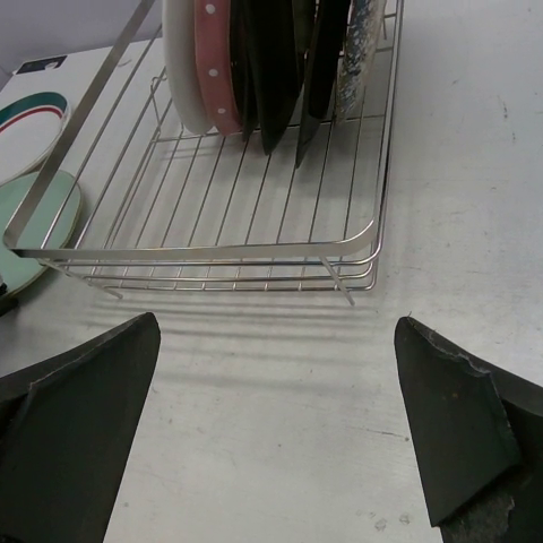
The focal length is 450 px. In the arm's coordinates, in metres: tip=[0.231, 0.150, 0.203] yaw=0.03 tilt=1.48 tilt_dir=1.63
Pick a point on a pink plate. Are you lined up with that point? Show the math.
Pink plate: pixel (212, 48)
Spot straight below the gripper: (371, 451)
Gap right in the image ≈ -0.078 m
Gap up in the image ≈ 0.288 m
Image right, in the arm's axes = (cos(yaw), sin(yaw)) = (cos(0.03), sin(0.03)) = (1.000, 0.030)
Image up, in the arm's axes = (-sin(yaw), cos(yaw)) = (-0.030, 1.000)
Move = gap right × image right + gap up × image up = -0.078 × (1.000, 0.030) + 0.288 × (-0.030, 1.000) = (-0.087, 0.286) m
Goal = tip + move = (0.231, 0.150) + (-0.087, 0.286) = (0.144, 0.436) m
Distance to move = √((-0.087)² + 0.286²) = 0.299 m
Lined up (within 0.02 m)? 0.299 ≥ 0.02, so no
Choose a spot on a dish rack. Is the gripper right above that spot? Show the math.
Dish rack: pixel (192, 212)
Spot straight below the gripper: (371, 451)
Gap right in the image ≈ -0.166 m
Gap up in the image ≈ 0.253 m
Image right, in the arm's axes = (cos(yaw), sin(yaw)) = (cos(0.03), sin(0.03)) = (1.000, 0.030)
Image up, in the arm's axes = (-sin(yaw), cos(yaw)) = (-0.030, 1.000)
Move = gap right × image right + gap up × image up = -0.166 × (1.000, 0.030) + 0.253 × (-0.030, 1.000) = (-0.174, 0.248) m
Goal = tip + move = (0.231, 0.150) + (-0.174, 0.248) = (0.057, 0.398) m
Distance to move = √((-0.174)² + 0.248²) = 0.303 m
Lined up (within 0.02 m)? 0.303 ≥ 0.02, so no
